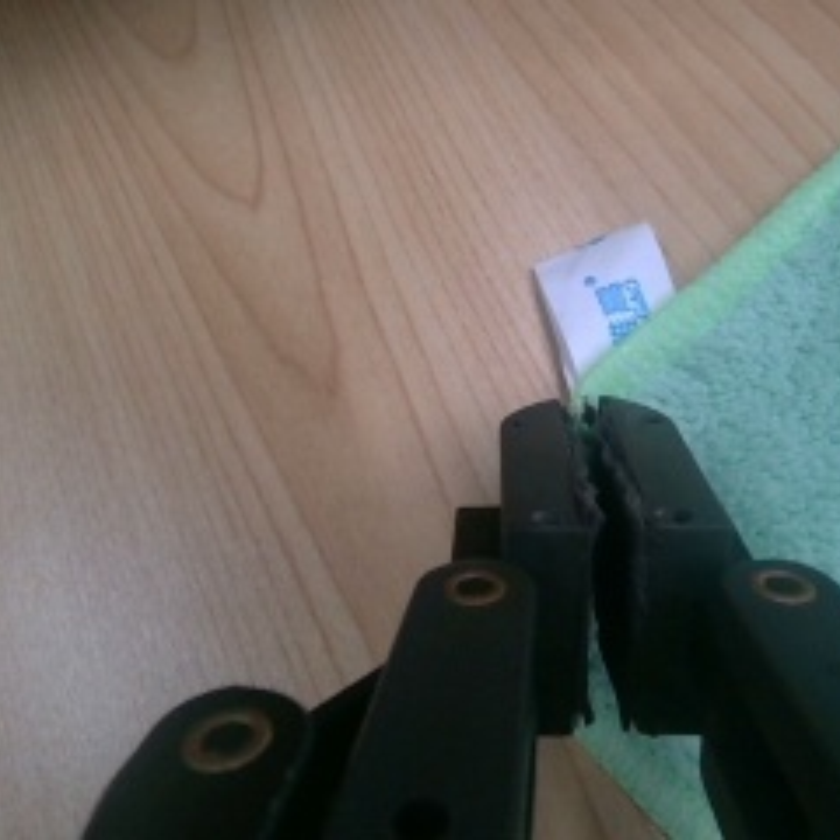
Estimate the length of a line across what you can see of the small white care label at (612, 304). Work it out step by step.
Physical size ≈ 2.0 cm
Endpoints: (550, 325), (670, 285)
Apparent size = √((670 − 550)² + (325 − 285)²) = 126 px
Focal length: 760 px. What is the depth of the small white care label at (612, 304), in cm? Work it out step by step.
Distance from the camera = focal length × physical size / apparent size = 760 × 2.0 / 126 = 12.1 cm
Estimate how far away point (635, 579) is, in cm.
7.5
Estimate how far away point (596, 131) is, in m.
0.139
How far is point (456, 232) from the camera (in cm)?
13.2
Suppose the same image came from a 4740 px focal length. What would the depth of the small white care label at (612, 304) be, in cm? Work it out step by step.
Distance from the camera = focal length × physical size / apparent size = 4740 × 2.0 / 126 = 75.2 cm
